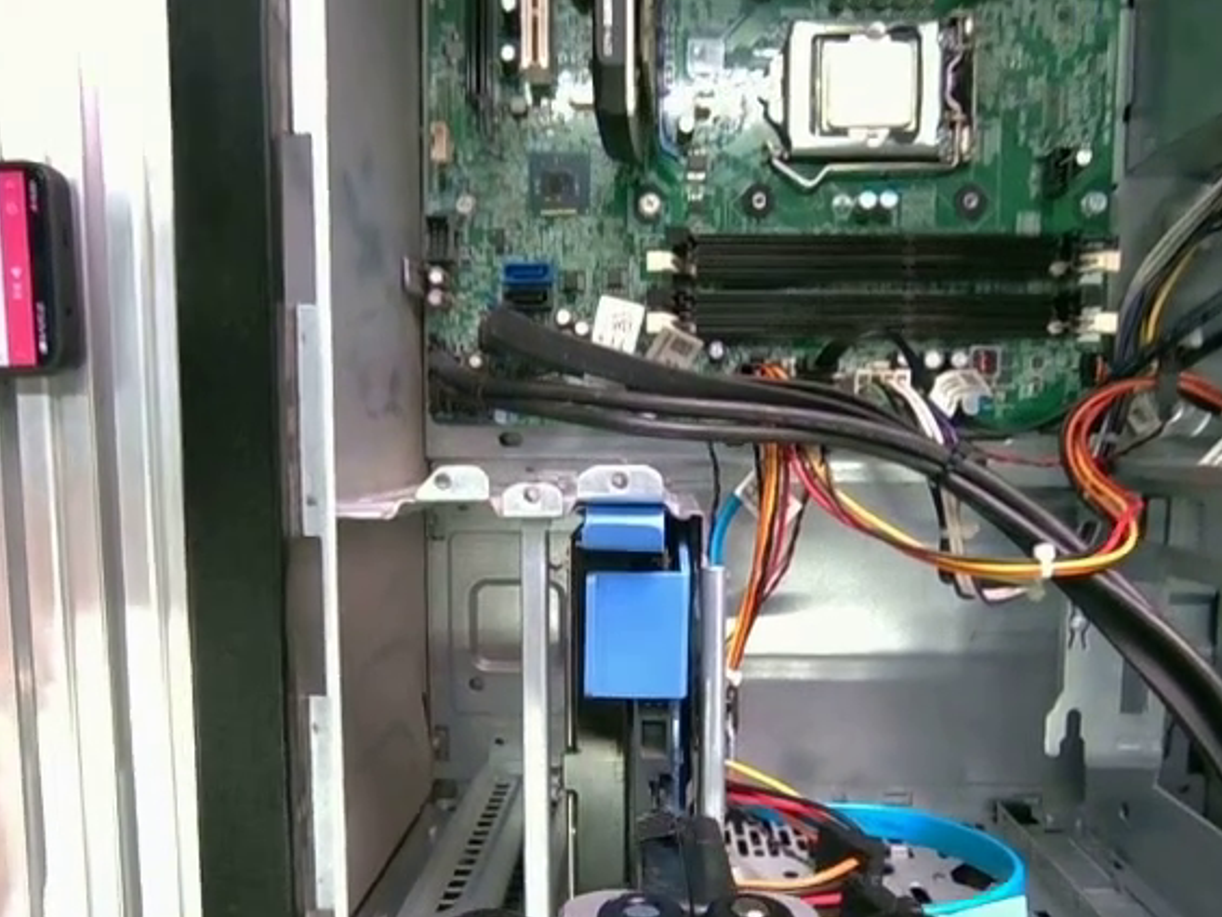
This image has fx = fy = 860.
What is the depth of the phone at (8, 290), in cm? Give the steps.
True size ≈ 7.8 cm
Endpoints: (8, 163), (8, 375)
Size in pixels = 375 - 163 = 212 px
Distance from the camera = focal length × true size / size in pixels = 860 × 7.8 / 212 = 31.6 cm
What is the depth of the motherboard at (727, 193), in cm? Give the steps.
True size ≈ 24.4 cm
Endpoints: (425, 185), (1113, 205)
Size in pixels = √((1113 - 425)² + (205 - 185)²) = 688 px
Distance from the camera = focal length × true size / size in pixels = 860 × 24.4 / 688 = 30.5 cm
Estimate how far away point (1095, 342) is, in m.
0.303
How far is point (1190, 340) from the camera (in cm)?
29.6
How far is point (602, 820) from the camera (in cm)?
18.2
